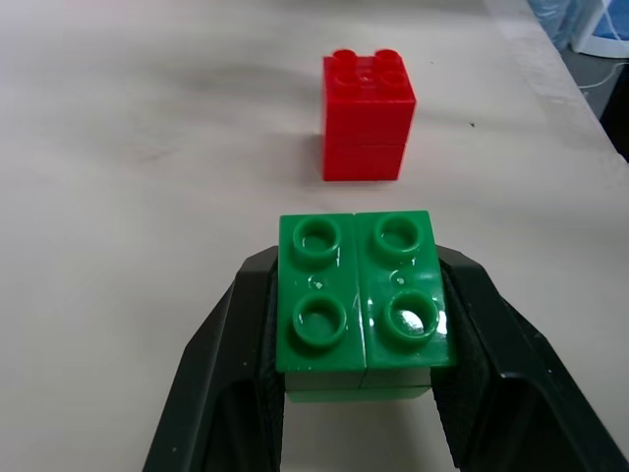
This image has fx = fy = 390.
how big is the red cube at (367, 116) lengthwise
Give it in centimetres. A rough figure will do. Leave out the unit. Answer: 5
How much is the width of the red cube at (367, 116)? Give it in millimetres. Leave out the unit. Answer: 31
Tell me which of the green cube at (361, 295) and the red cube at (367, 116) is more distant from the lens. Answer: red cube
